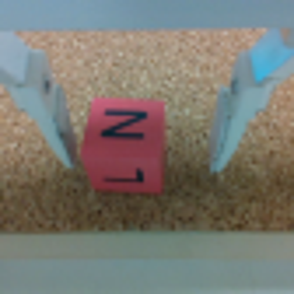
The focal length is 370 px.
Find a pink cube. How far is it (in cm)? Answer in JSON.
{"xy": [124, 148], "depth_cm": 15.4}
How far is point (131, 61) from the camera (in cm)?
23.3
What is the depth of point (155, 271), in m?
0.24
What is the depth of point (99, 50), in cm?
24.0
